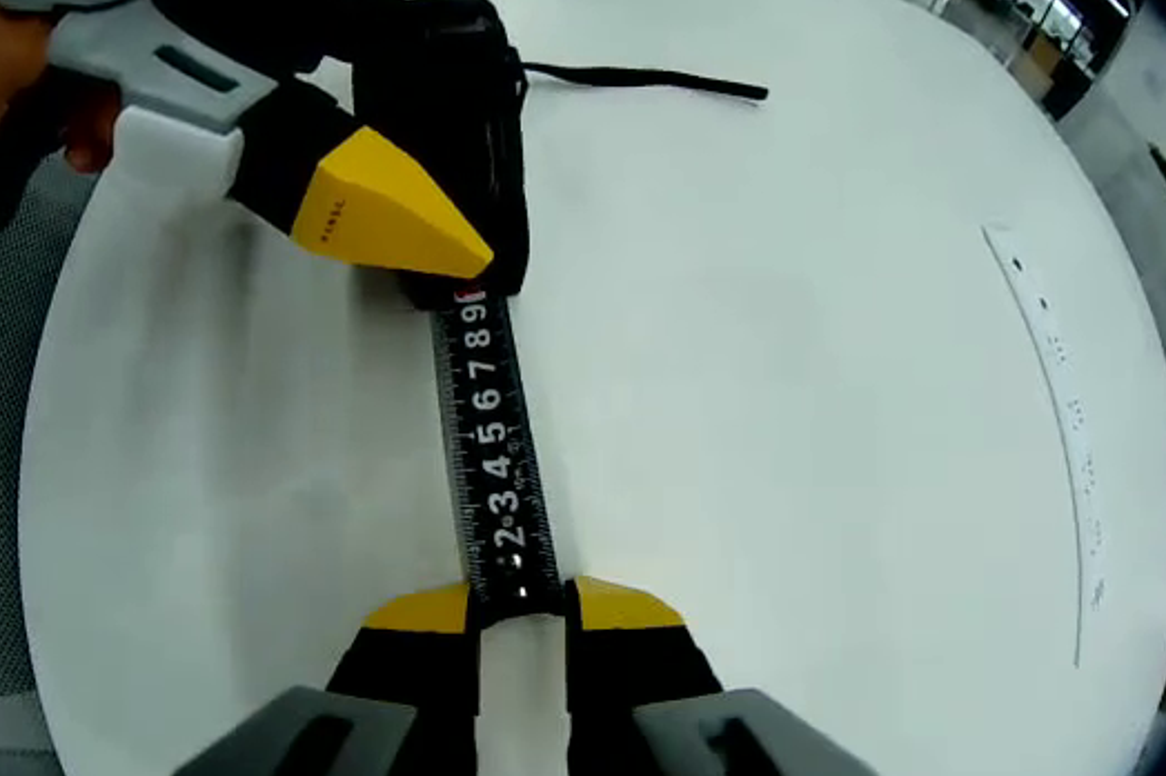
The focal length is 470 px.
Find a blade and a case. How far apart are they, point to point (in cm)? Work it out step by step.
Blade: at (495, 456), depth: about 12.1 cm
Case: at (457, 123), depth: about 10.6 cm
Offset across the image: about 8.5 cm
Depth offset = 12.1 - 10.6 = 1.5 cm
Distance = sqrt(offset across the image^2 + depth offset^2) = sqrt(8.5^2 + 1.5^2) = 8.6 cm
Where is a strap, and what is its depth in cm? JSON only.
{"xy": [644, 78], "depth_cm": 20.4}
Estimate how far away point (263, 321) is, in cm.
15.9
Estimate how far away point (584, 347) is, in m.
0.152
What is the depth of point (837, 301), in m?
0.158
